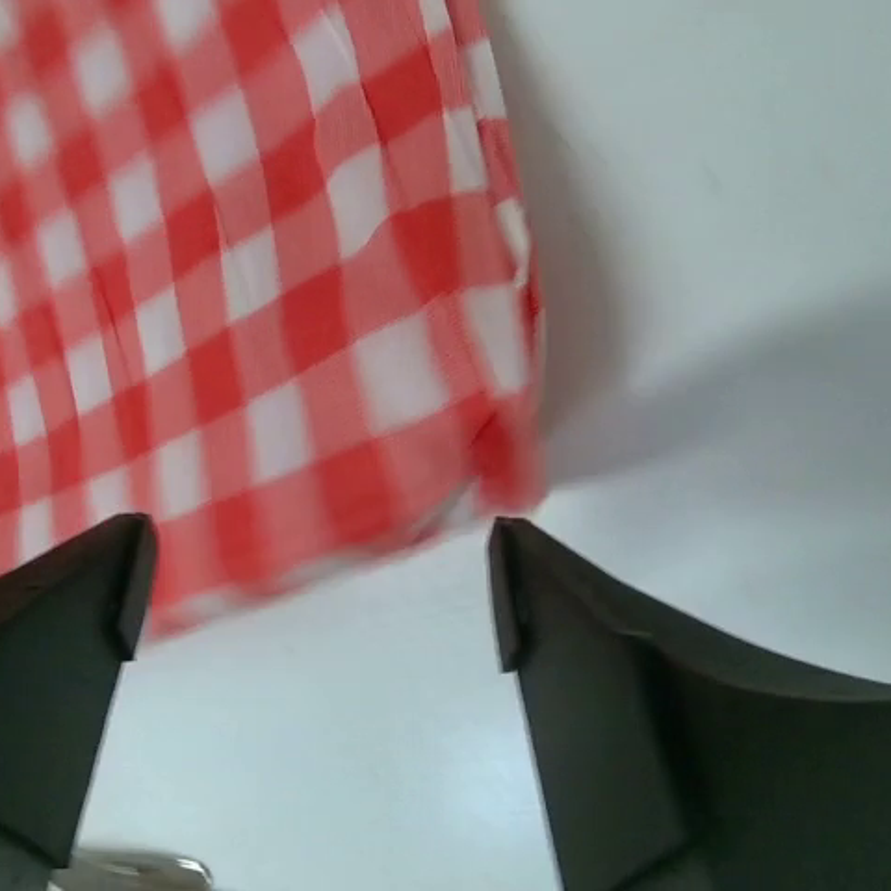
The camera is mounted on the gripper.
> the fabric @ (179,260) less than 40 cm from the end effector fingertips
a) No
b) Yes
b
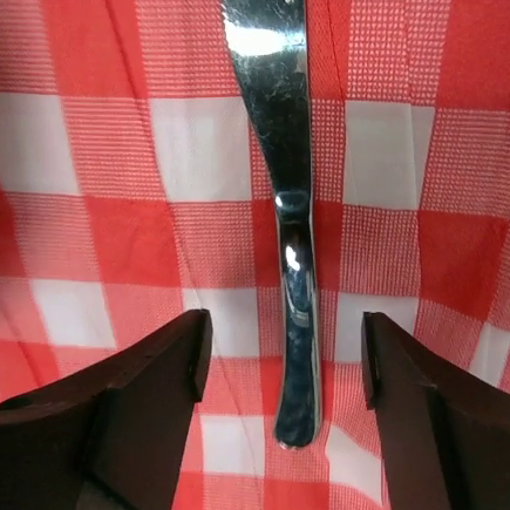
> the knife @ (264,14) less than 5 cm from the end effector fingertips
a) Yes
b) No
b
